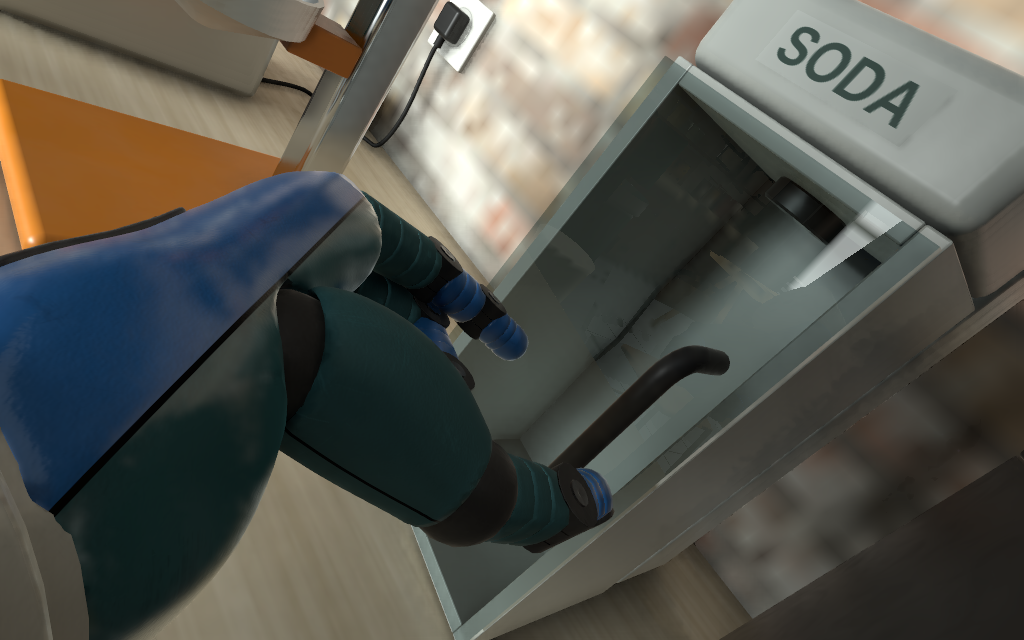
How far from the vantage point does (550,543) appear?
13.1 cm

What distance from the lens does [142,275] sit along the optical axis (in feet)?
0.21

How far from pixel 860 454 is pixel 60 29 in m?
0.80

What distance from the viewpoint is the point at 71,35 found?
1.662 feet

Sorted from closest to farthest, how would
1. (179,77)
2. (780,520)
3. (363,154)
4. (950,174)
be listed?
(950,174), (780,520), (179,77), (363,154)

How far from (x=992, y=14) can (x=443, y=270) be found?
0.49m

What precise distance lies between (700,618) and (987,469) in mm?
241

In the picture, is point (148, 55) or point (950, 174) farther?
point (148, 55)

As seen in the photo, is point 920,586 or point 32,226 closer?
point 920,586

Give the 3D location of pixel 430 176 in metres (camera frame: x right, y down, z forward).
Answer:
(-0.113, -0.199, 0.746)

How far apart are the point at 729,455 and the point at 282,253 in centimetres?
22.3

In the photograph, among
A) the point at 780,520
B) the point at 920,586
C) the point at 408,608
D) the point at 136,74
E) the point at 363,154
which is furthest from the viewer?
the point at 363,154

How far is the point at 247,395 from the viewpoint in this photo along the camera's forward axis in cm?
6.7

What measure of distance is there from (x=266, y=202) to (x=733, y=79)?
210mm

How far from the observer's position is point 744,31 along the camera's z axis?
0.748 ft

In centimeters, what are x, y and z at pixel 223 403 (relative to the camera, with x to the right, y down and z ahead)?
(-3.4, 1.0, 6.3)

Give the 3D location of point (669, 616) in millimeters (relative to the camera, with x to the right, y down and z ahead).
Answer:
(122, 230, 417)

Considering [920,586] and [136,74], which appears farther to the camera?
[136,74]

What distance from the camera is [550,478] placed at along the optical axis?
124mm

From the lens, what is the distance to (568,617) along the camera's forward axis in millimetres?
354

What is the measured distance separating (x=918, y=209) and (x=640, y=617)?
0.34m

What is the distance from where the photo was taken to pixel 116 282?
62 mm

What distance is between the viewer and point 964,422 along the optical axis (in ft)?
1.32
